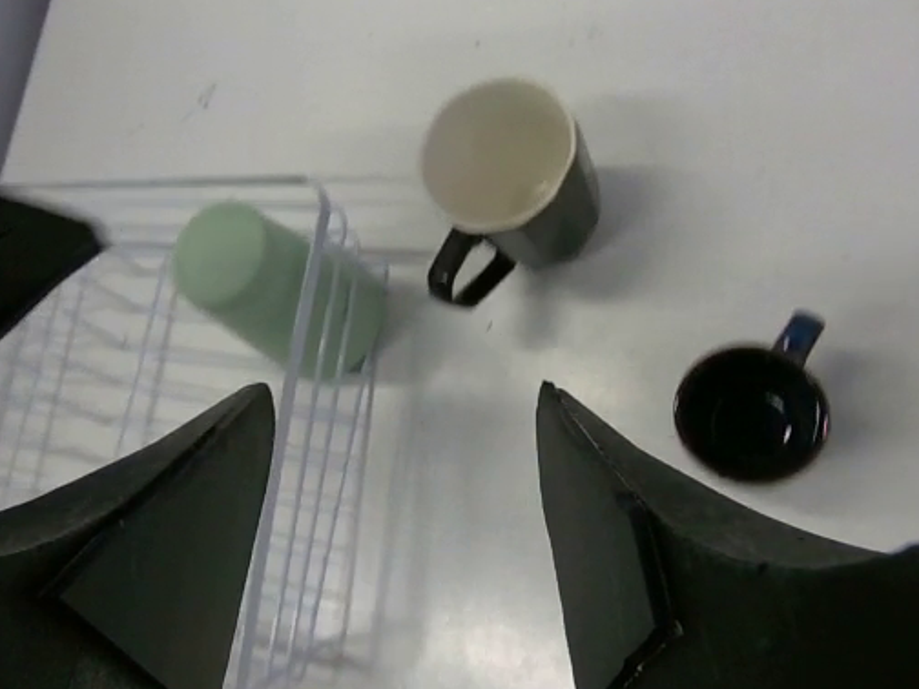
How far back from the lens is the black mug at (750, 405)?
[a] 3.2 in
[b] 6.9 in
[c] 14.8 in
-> [c]
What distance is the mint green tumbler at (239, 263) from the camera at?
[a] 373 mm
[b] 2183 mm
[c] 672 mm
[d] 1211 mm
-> [a]
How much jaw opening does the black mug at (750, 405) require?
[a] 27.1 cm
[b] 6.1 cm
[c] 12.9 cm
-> [b]
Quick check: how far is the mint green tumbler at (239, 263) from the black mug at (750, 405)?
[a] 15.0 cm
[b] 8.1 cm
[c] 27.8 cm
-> [c]
